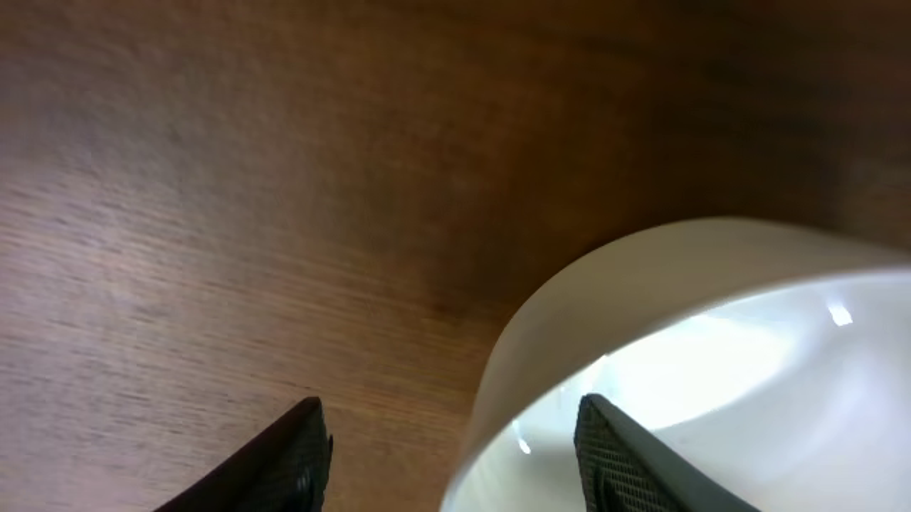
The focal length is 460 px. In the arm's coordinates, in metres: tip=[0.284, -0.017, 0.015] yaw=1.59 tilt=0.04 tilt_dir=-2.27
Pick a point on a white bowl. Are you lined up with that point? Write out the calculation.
White bowl: pixel (802, 326)
Spot straight below the gripper: (456, 342)
Gap right in the picture ≈ 0.085 m
Gap up in the picture ≈ 0.008 m
Picture right, in the arm's axes = (cos(yaw), sin(yaw)) = (cos(1.59), sin(1.59)) = (-0.019, 1.000)
Picture up, in the arm's axes = (-sin(yaw), cos(yaw)) = (-1.000, -0.019)
Move = gap right × picture right + gap up × picture up = 0.085 × (-0.019, 1.000) + 0.008 × (-1.000, -0.019) = (-0.010, 0.085) m
Target = tip + move = (0.284, -0.017) + (-0.010, 0.085) = (0.274, 0.068) m
Length of the move = √((-0.010)² + 0.085²) = 0.086 m
Lined up (within 0.02 m)? 0.086 ≥ 0.02, so no
